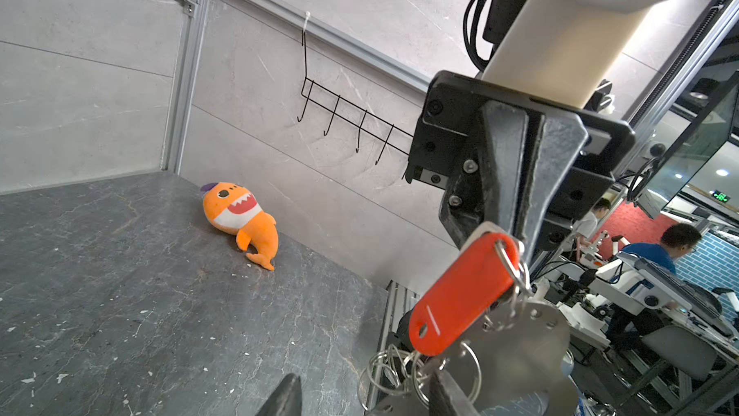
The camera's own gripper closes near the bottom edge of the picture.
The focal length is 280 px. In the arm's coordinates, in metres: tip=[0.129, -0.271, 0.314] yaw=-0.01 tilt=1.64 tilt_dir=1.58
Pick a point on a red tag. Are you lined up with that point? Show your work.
Red tag: pixel (463, 293)
Spot straight below the gripper: below the image
Gap right in the image: about 0.021 m
Gap up in the image: about 0.011 m
Image right, in the arm's axes = (cos(yaw), sin(yaw)) = (cos(-0.01), sin(-0.01)) = (1.000, -0.010)
Image up, in the arm's axes = (-sin(yaw), cos(yaw)) = (0.010, 1.000)
Move = gap right * image right + gap up * image up = 0.021 * (1.000, -0.010) + 0.011 * (0.010, 1.000) = (0.021, 0.011) m
Goal = tip + move = (0.129, -0.271) + (0.021, 0.011) = (0.150, -0.260) m
Distance to move = sqrt(0.021^2 + 0.011^2) = 0.024 m
Lined up (within 0.02 m)? 0.024 >= 0.02, so no
